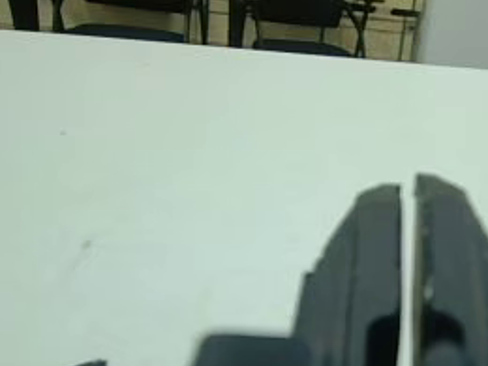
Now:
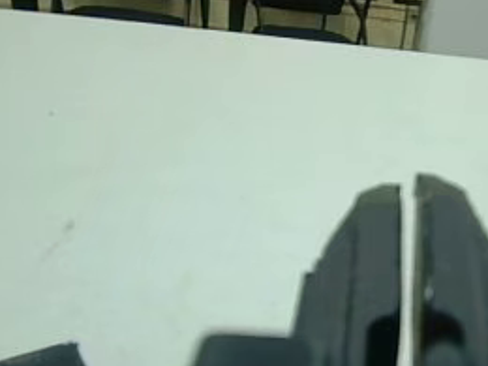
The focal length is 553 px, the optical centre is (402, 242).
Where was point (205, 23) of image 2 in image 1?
[205, 38]
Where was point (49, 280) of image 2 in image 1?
[70, 299]
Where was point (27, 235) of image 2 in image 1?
[45, 254]
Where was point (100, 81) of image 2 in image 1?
[108, 100]
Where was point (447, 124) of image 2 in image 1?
[451, 135]
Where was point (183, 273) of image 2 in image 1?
[199, 288]
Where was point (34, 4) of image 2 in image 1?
[35, 23]
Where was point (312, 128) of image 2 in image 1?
[318, 142]
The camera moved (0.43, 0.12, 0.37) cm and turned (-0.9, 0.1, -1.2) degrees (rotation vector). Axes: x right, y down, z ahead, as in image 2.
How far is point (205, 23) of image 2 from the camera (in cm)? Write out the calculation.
In image 1: (205, 38)
Lens distortion: small
Without the rotation = (205, 38) rotated by (0.9, -0.1, 1.2) degrees = (207, 24)
Shift in x = 207 − 205 = 2 px, too small to triangulate
Estimated depth ≈ 218.7 cm
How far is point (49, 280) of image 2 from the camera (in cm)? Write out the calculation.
In image 1: (70, 299)
Lens distortion: small
Without the rotation = (70, 299) rotated by (0.9, -0.1, 1.2) degrees = (68, 283)
Shift in x = 68 − 49 = 19 px
Pixels from centre = 68 − 402 = -334 px
Depth = (focal length × move right − pixels from centre × move ahead) ÷ shift = (553 × 0.43 − (-334) × 0.37) ÷ 19 = (237.79 − (-123.58)) ÷ 19 = 361.37 ÷ 19 = 19.0 cm
